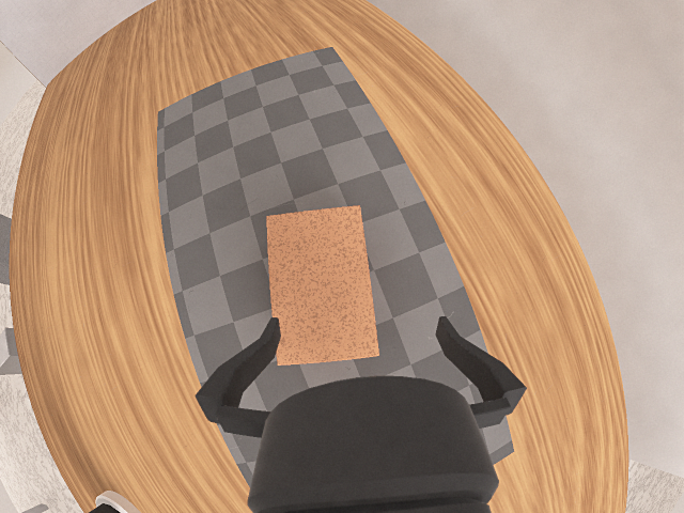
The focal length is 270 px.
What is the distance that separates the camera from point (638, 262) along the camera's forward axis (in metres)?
0.281

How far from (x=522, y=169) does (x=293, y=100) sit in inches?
10.39

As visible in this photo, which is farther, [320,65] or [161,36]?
[161,36]

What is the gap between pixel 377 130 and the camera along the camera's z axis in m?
0.250

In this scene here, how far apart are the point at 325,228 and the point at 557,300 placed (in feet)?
0.793

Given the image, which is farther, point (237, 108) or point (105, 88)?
point (105, 88)

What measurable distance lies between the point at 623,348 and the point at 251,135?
810mm

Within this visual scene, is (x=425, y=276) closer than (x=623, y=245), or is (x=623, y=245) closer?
(x=425, y=276)

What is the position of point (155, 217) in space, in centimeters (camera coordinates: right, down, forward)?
(-19.2, -4.0, 23.1)

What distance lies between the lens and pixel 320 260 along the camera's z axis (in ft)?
0.573

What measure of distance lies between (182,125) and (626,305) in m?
0.818

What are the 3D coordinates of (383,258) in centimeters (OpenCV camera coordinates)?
(3.4, 0.1, 22.2)

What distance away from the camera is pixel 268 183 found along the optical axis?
0.237 metres

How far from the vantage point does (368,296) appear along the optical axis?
0.170m

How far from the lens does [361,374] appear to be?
202 mm

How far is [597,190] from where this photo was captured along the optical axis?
0.330m

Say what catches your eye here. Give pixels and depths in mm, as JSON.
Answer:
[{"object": "box", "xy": [321, 286], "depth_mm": 171}]

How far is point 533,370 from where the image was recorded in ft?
0.652
